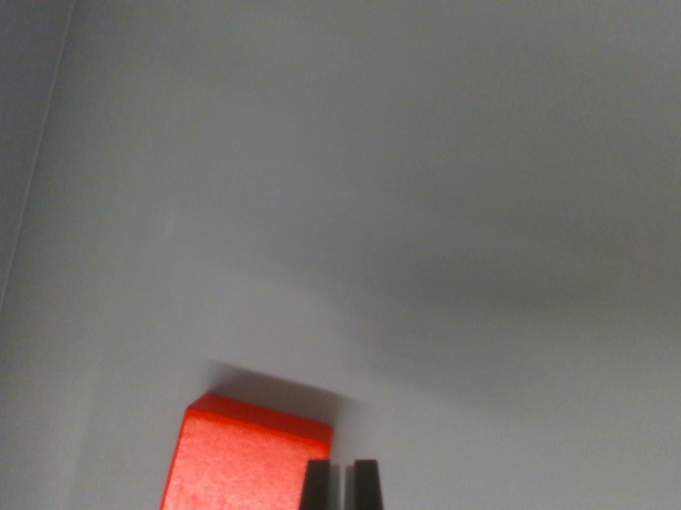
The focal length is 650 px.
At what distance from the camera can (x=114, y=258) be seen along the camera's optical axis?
0.21 m

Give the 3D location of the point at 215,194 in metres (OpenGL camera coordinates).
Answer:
(-0.042, 0.022, -0.212)

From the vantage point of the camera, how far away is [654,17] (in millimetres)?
204

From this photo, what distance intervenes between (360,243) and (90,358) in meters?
0.10

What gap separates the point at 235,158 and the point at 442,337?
88 millimetres

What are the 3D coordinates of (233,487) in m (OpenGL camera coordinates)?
(-0.033, -0.066, -0.193)

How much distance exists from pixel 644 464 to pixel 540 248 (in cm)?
7.6

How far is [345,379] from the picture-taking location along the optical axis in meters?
0.21

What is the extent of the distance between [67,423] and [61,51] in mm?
121

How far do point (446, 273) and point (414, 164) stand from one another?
0.120ft

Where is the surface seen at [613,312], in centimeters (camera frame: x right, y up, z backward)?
(8.5, -1.6, -20.6)

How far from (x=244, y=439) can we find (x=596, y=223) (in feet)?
0.42

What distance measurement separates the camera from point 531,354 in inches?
8.19

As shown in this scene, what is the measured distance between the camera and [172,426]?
0.21 m

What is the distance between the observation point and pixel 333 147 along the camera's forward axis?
20.9 centimetres

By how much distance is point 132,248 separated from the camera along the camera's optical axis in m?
0.21

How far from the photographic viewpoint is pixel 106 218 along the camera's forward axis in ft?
0.70

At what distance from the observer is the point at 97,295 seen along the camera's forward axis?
0.701 feet
